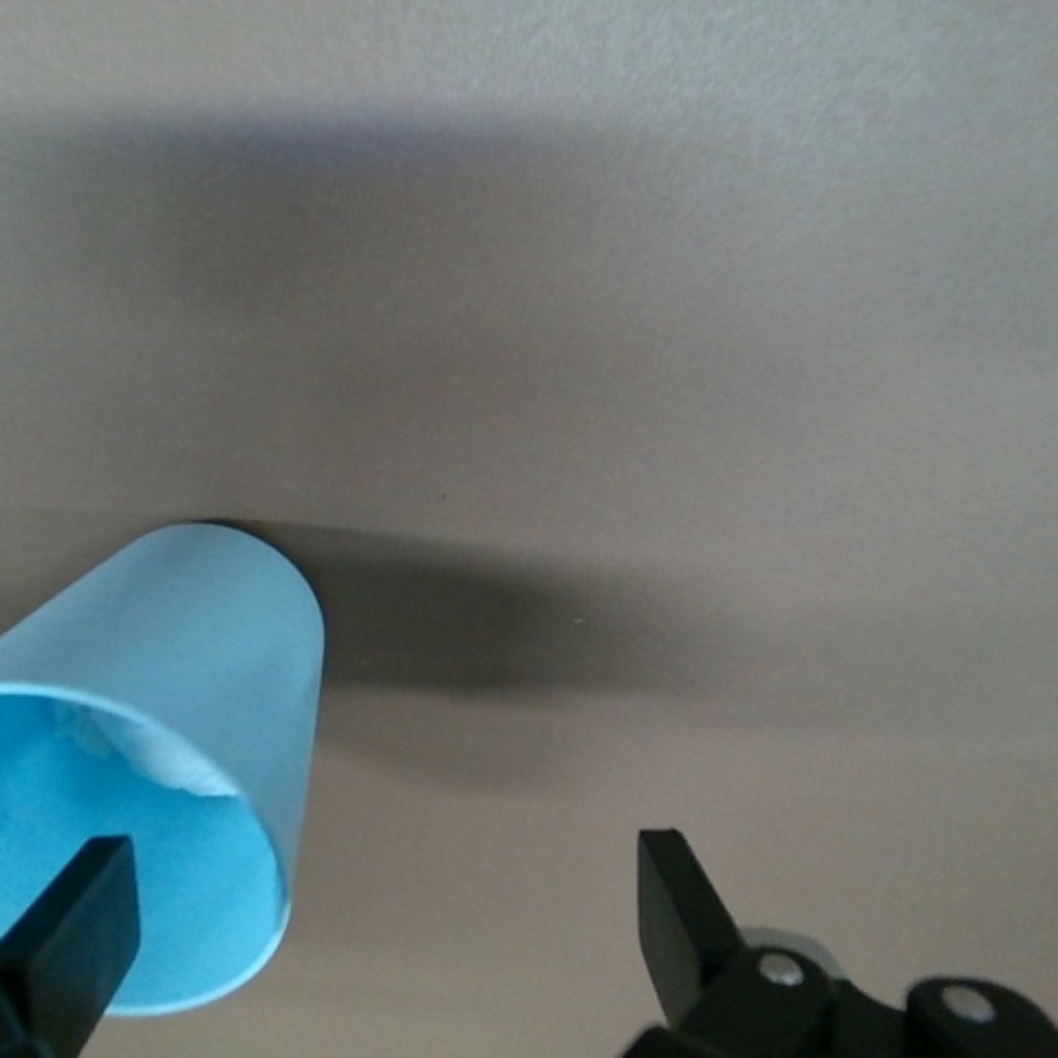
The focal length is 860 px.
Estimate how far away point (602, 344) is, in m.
0.18
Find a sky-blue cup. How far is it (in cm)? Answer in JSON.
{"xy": [144, 706], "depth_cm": 13.5}
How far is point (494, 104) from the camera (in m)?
0.16
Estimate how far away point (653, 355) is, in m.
0.18
